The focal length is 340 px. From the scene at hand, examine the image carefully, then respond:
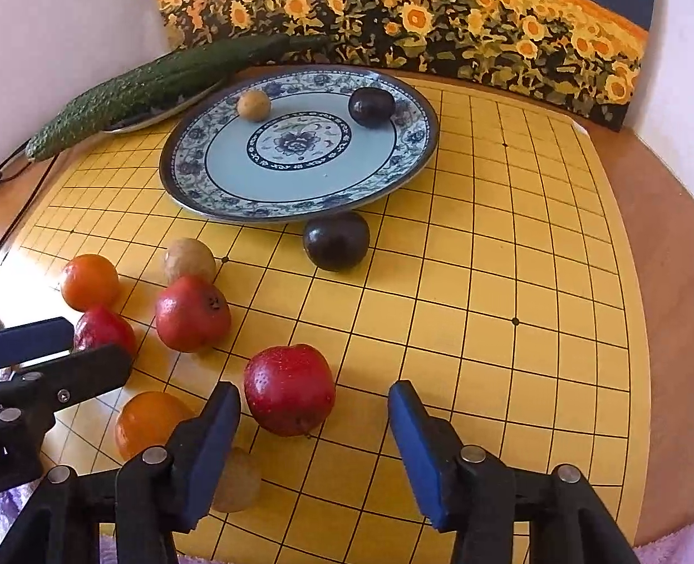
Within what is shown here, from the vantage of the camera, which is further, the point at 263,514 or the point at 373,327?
the point at 373,327

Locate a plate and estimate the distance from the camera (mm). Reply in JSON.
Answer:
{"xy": [403, 172], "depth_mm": 169}

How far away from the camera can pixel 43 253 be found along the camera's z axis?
0.180 metres

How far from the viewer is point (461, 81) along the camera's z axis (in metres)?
0.268

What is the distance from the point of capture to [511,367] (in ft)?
0.424

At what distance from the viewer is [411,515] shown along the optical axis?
0.101 meters

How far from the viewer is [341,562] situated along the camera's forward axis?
9.2 cm

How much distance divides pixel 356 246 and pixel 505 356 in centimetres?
7.9

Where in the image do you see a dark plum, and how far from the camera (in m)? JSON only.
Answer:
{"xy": [336, 240], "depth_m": 0.142}

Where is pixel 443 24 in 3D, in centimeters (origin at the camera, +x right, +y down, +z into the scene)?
(9.0, -22.5, 22.8)

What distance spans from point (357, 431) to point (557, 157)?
0.225 m

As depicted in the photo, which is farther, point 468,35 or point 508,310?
point 468,35

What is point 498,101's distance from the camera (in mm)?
240

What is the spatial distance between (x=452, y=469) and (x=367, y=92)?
0.676 ft

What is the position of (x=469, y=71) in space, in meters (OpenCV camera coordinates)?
(0.117, -0.194, 0.258)

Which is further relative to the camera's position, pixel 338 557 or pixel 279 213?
pixel 279 213

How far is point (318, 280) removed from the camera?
0.509 ft

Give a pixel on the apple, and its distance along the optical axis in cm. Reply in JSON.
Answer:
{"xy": [289, 389], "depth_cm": 10.1}

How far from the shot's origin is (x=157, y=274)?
16.2 cm

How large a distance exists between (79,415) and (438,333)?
17.6cm
